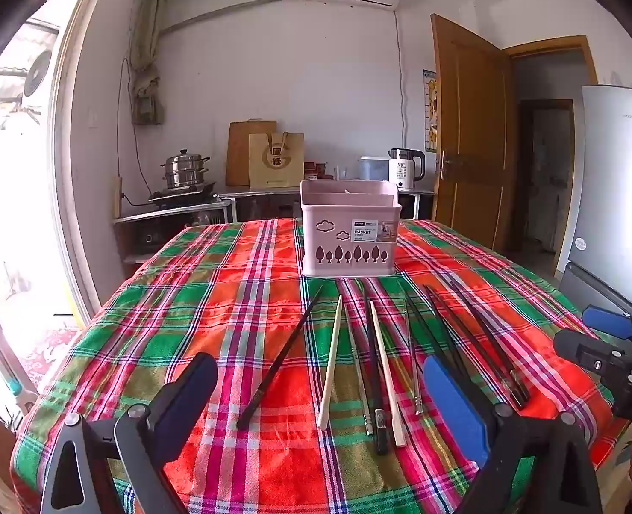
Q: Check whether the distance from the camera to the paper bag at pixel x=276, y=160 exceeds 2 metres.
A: No.
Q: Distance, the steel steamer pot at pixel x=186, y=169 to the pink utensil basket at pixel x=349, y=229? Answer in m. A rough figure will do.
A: Around 1.3 metres.
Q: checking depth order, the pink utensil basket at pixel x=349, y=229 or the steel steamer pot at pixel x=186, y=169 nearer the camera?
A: The pink utensil basket.
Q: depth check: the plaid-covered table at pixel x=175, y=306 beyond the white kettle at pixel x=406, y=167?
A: No.
